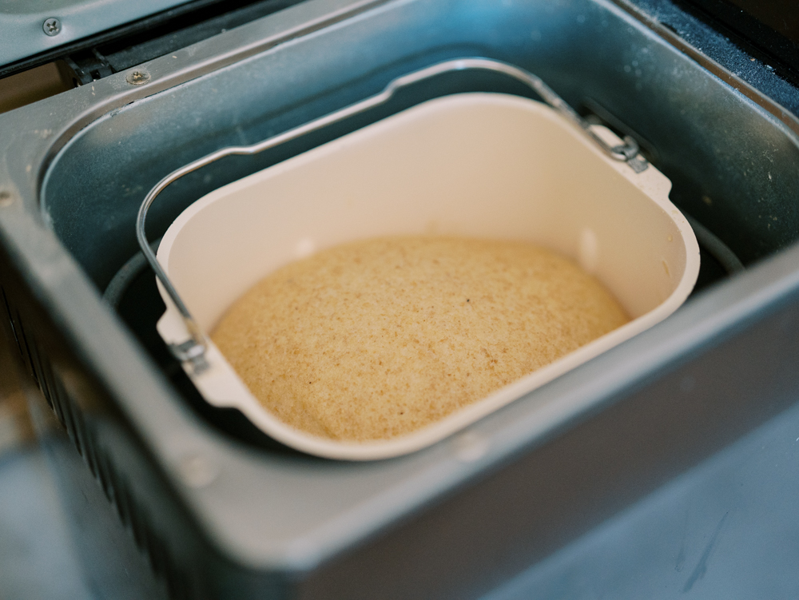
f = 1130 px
Q: Before I go further, how long is the white bread pan?
A: Looks like 0.188 metres.
